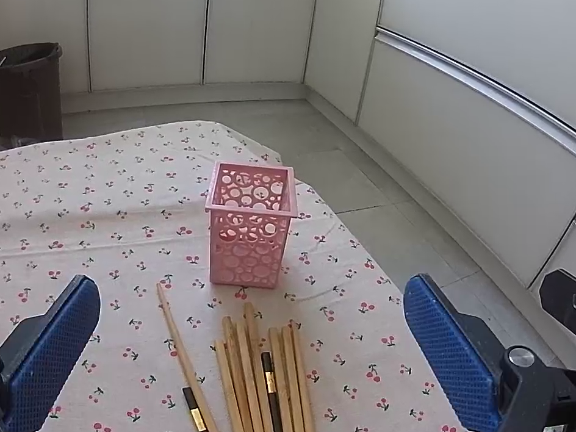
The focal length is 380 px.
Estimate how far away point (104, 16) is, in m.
1.07
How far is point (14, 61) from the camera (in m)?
0.96
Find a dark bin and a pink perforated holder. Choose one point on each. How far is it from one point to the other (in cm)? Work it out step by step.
Dark bin: pixel (23, 91), depth ≈ 85.2 cm
Pink perforated holder: pixel (249, 227), depth ≈ 32.4 cm
Offset across the image ≈ 66.5 cm
Depth offset = 85.2 − 32.4 = 52.8 cm
Distance = √(offset across the image² + depth offset²) = √(66.5² + 52.8²) = 84.9 cm
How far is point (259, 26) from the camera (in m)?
1.27
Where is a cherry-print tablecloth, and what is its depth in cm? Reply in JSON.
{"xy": [9, 215], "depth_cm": 39.7}
